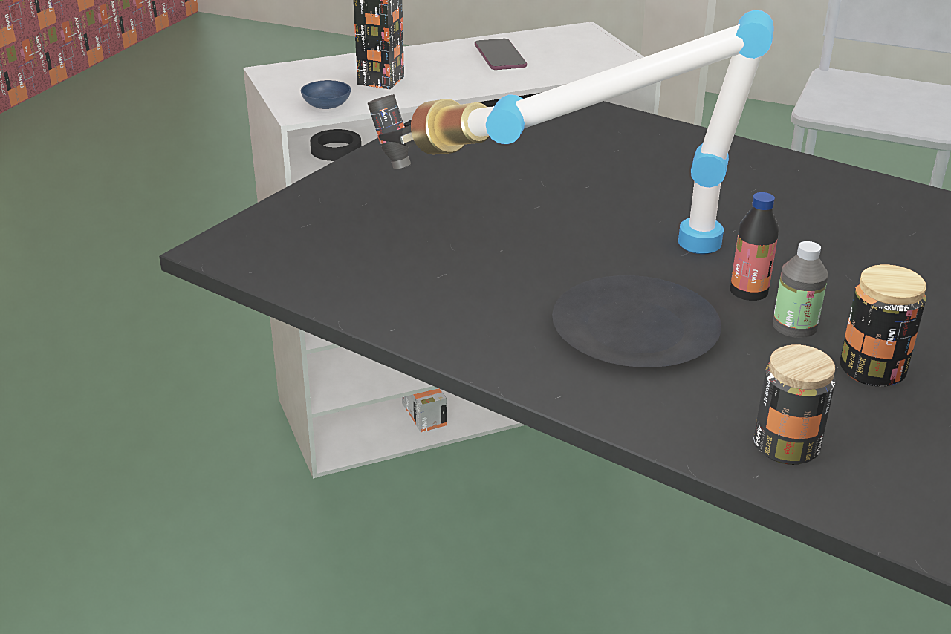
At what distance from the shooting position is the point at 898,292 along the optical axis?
4.826ft

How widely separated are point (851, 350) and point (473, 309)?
20.73 inches

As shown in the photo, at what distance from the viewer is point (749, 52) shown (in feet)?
5.41

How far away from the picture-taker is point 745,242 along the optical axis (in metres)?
1.68

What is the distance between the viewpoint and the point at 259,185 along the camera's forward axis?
248.1 centimetres

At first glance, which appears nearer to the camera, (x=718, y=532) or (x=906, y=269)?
(x=906, y=269)

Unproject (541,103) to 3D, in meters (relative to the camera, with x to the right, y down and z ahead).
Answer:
(0.094, -0.301, 1.635)

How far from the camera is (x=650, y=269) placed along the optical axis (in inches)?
70.61

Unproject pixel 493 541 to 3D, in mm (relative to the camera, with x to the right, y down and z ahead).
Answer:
(38, 471, 2436)

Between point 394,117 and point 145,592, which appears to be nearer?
point 394,117

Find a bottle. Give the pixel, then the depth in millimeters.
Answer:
(801, 292), 1600 millimeters

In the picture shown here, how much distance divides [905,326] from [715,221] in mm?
417

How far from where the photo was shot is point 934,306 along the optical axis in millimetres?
1711

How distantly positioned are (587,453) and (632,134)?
2.656 ft

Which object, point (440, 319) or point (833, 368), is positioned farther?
point (440, 319)

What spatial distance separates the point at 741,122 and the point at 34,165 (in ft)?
8.21

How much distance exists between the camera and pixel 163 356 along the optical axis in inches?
117.81

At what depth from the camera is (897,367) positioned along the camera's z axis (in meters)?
1.52
